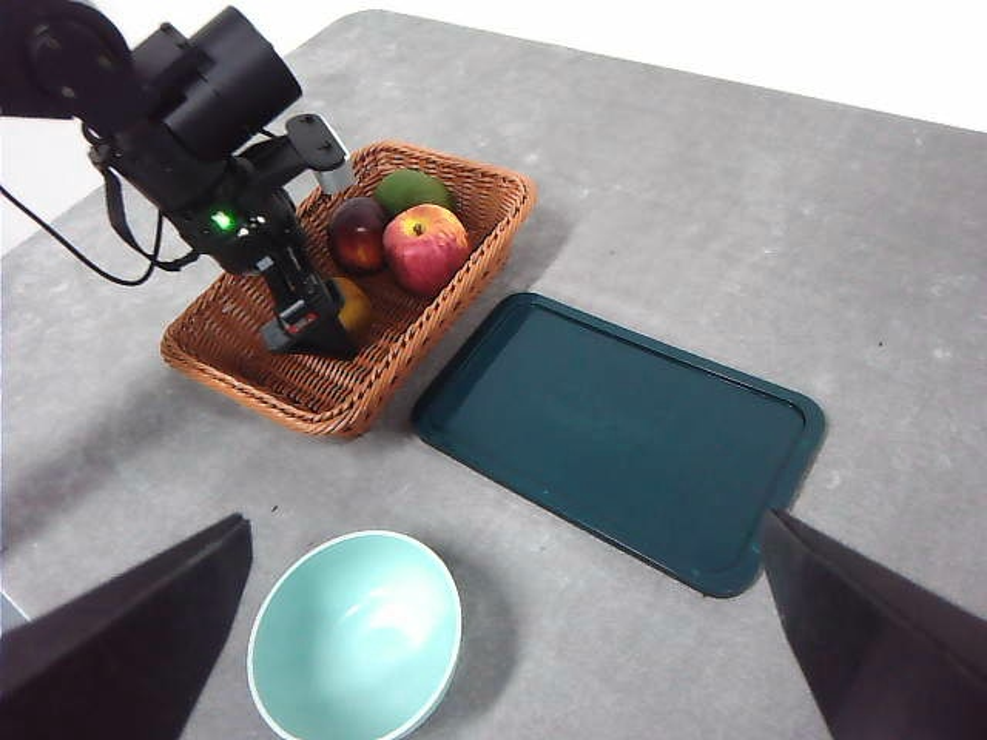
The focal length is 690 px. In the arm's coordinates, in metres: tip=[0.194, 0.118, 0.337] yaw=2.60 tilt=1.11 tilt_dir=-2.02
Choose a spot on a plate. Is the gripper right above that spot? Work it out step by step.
Plate: at (617, 433)
Where the gripper would land: below the picture
Error right in the picture ≈ 0.028 m
Error up in the picture ≈ 0.237 m
Picture right, in the arm's axes = (cos(yaw), sin(yaw)) = (cos(2.60), sin(2.60)) = (-0.857, 0.516)
Picture up, in the arm's axes = (-sin(yaw), cos(yaw)) = (-0.516, -0.857)
Move = error right × picture right + error up × picture up = 0.028 × (-0.857, 0.516) + 0.237 × (-0.516, -0.857) = (-0.146, -0.189) m
Target = tip + move = (0.194, 0.118) + (-0.146, -0.189) = (0.048, -0.071) m
Length of the move = √((-0.146)² + (-0.189)²) = 0.239 m
Lined up (within 0.02 m)? 0.239 ≥ 0.02, so no
